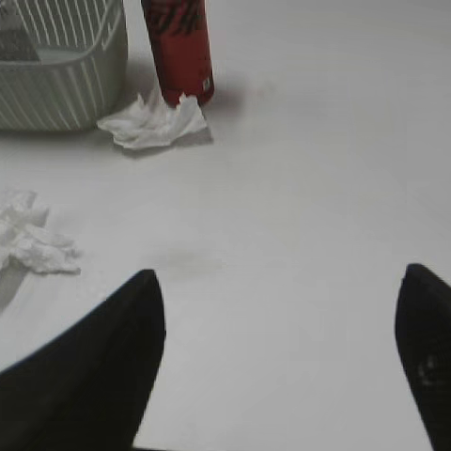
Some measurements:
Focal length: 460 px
[request] By how much should the gripper move forward to bring its tips level with the basket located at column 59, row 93 in m? Round it. Digits only.
[reply] 0.32
[request] Compute the lateral displacement of the basket from the center of the fingertips. (in m) Round it. Digits only. Positive means right.
[reply] -0.19
